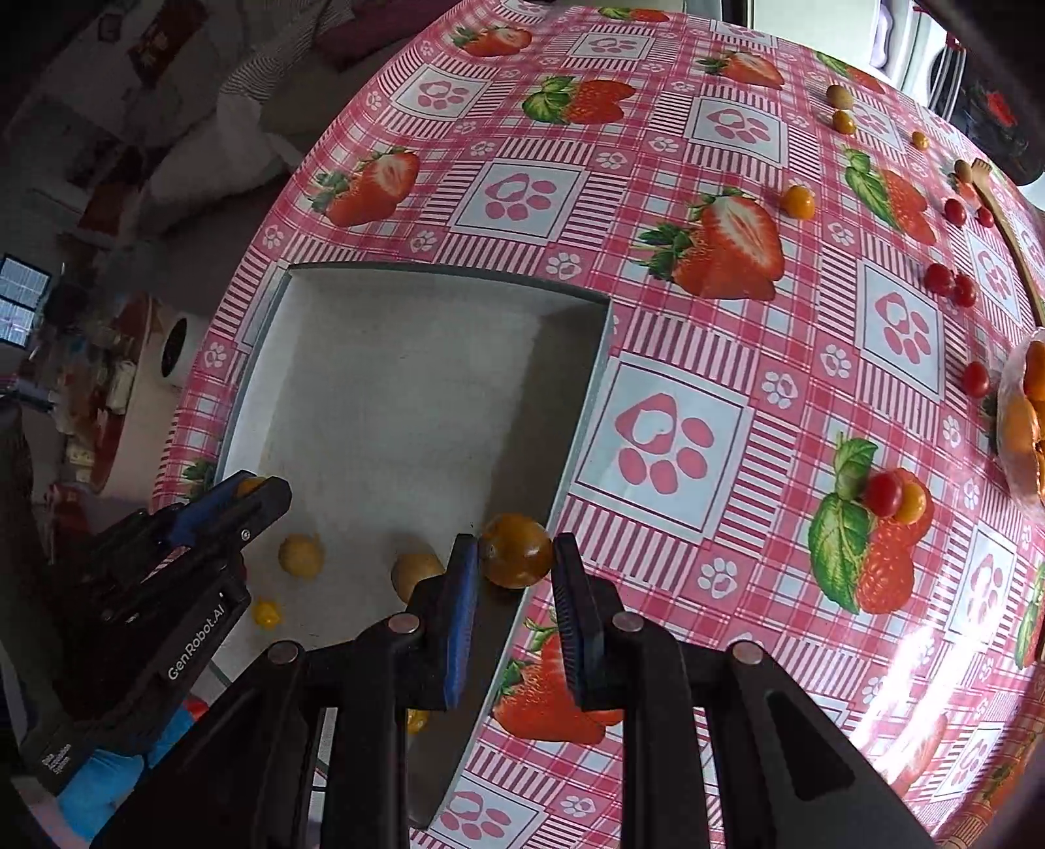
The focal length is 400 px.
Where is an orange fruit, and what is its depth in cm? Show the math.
Location: (513, 543)
Edges: (515, 513), (515, 588)
Size in the image = 588 - 513 = 75 px
Real size ≈ 2.3 cm
Distance = focal length * real size / size in the image = 400 * 2.3 / 75 = 12.3 cm
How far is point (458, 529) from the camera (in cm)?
19.3
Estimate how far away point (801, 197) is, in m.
0.153
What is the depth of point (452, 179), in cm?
24.0
